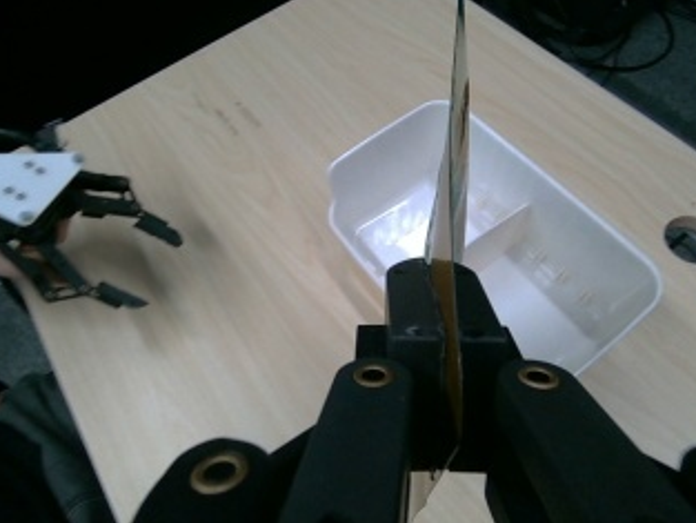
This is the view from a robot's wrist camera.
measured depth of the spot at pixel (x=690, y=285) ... 389 mm
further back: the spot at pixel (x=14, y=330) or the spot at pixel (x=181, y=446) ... the spot at pixel (x=14, y=330)
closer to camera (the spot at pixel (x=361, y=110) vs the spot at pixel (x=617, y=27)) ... the spot at pixel (x=361, y=110)
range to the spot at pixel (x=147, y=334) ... 446 mm
